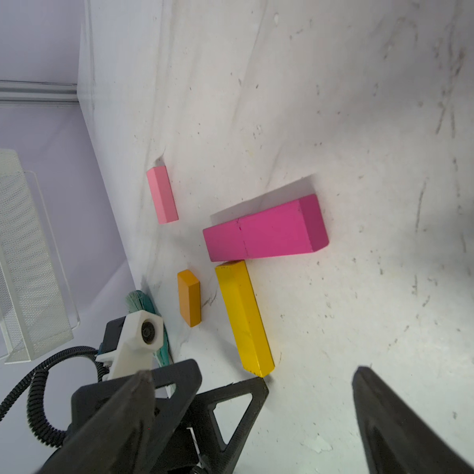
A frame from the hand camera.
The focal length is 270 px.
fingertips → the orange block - 0.236m.
